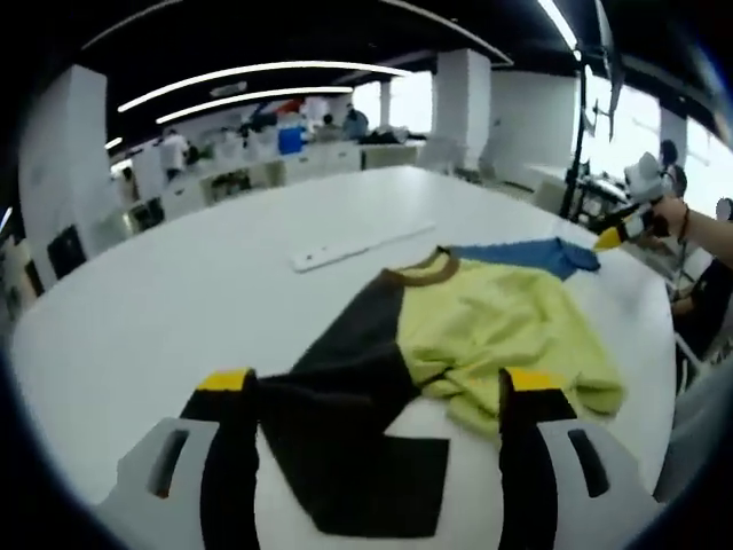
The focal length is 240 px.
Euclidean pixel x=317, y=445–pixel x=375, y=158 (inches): 142.8
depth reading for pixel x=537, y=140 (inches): 128.0
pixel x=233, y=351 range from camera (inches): 8.9
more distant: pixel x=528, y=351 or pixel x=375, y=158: pixel x=375, y=158
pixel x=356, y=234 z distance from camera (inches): 18.2
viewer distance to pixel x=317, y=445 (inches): 5.1
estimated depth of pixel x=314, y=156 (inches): 80.2
